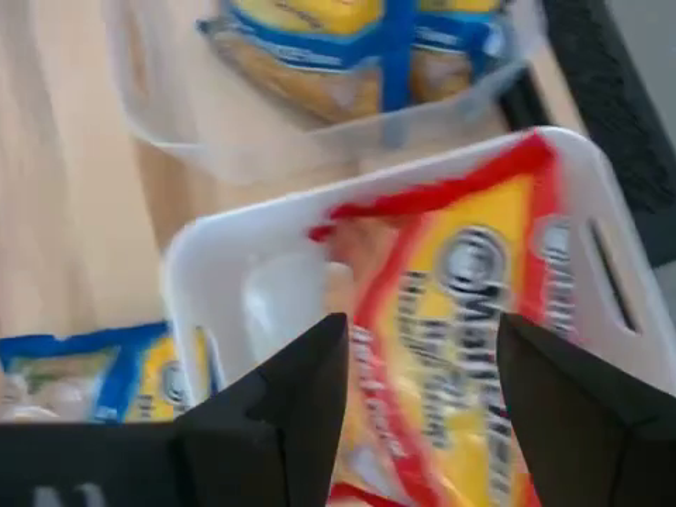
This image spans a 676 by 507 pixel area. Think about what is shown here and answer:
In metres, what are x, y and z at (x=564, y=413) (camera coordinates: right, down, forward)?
(0.037, 0.026, 0.071)

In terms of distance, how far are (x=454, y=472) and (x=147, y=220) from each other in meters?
0.226

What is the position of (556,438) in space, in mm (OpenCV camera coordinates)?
(37, 31, 73)

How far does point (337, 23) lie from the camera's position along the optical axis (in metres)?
0.207

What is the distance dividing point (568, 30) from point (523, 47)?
0.480m

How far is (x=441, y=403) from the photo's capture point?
0.163m

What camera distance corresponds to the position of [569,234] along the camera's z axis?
0.221 m

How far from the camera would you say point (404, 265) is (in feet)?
0.573

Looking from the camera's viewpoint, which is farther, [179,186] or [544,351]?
[179,186]

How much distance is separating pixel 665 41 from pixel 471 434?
1329mm

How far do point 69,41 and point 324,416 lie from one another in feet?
1.100

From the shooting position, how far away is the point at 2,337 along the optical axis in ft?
0.924

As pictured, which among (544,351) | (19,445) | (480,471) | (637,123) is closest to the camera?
(19,445)

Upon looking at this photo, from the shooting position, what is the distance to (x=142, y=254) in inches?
11.22

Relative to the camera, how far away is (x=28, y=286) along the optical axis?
0.286m

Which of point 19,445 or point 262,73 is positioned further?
point 262,73

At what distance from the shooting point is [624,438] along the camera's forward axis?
5.5 cm
